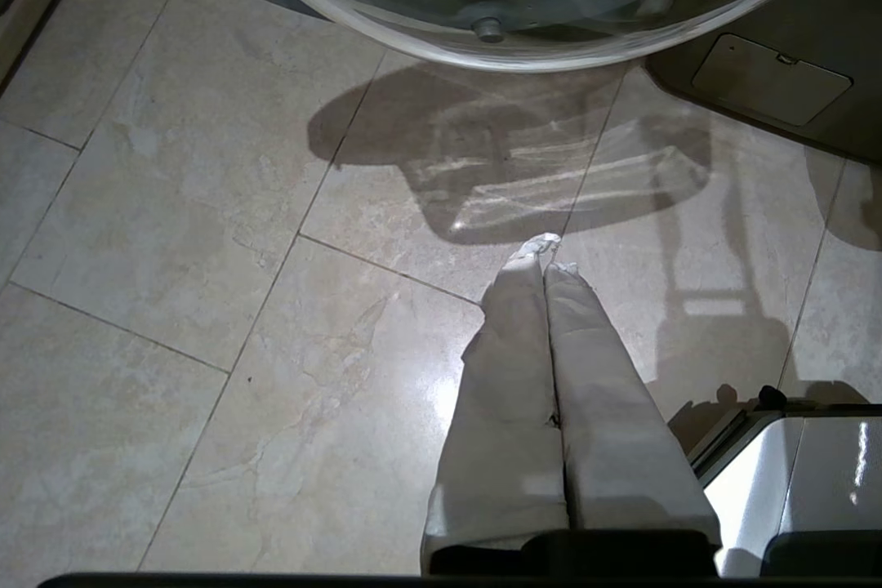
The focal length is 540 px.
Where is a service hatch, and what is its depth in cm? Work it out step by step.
Pixel: (771, 78)
Edge pixels: (704, 60), (826, 106)
Apparent size = √((826 − 704)² + (106 − 60)²) = 130 px
True size ≈ 16.2 cm
Depth = focal length × true size ÷ apparent size = 540 × 16.2 ÷ 130 = 67.3 cm
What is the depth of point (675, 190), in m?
0.737
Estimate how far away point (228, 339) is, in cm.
70.1
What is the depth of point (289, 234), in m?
0.725
